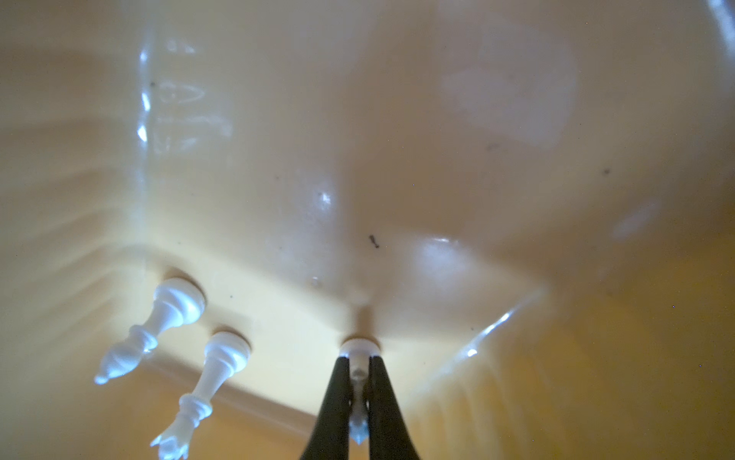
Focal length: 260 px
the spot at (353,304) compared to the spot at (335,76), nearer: The spot at (335,76)
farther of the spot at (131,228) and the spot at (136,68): The spot at (131,228)
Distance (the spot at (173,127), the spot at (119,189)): 30 mm
